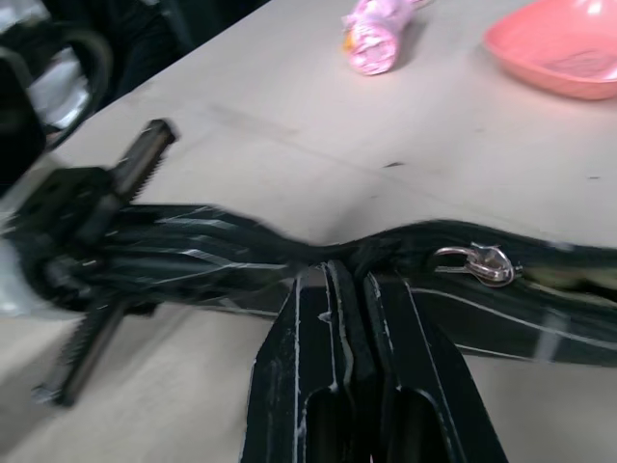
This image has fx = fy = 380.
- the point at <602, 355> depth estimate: 8.9 centimeters
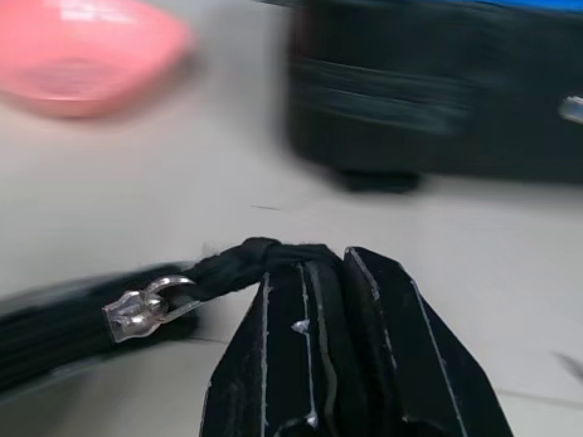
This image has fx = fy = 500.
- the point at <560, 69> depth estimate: 25.7 centimeters
